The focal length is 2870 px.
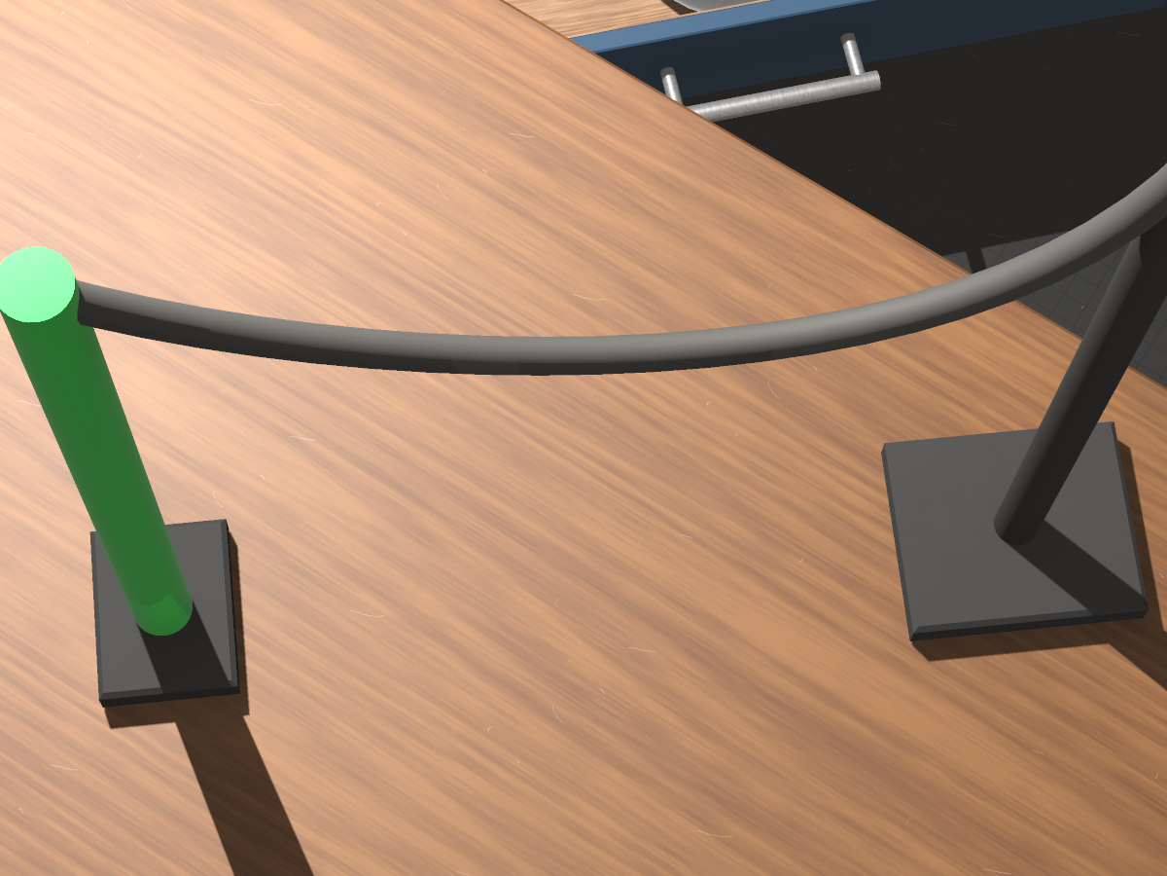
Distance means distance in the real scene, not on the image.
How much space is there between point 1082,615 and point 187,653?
0.341 metres

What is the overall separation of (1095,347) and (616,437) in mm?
261

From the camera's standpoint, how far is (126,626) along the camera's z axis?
3.565 ft

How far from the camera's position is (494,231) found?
1.162 meters

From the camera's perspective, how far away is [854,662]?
3.622 feet

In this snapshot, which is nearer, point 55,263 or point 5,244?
point 55,263

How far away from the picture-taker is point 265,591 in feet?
3.636

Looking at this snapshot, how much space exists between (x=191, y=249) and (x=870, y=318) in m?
0.367

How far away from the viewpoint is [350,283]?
1153 mm

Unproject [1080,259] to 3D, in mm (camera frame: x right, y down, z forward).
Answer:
(147, -53, 850)

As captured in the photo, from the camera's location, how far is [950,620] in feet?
3.592

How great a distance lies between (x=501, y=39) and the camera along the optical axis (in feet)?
3.912

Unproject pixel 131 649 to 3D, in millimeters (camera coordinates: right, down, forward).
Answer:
(-170, 80, 1084)

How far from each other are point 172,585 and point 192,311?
231 millimetres

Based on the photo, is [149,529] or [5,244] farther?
[5,244]

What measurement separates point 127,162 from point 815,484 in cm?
30.8

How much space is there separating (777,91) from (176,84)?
0.500 m

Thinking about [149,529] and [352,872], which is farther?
[352,872]

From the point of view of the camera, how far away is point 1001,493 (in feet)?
3.651

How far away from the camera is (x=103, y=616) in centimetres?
108.8

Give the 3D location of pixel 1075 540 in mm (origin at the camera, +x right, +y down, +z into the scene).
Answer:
(189, 40, 1107)

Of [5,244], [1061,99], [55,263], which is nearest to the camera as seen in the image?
[55,263]

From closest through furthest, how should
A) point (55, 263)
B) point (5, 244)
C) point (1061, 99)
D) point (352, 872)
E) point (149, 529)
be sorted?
point (55, 263)
point (149, 529)
point (352, 872)
point (5, 244)
point (1061, 99)
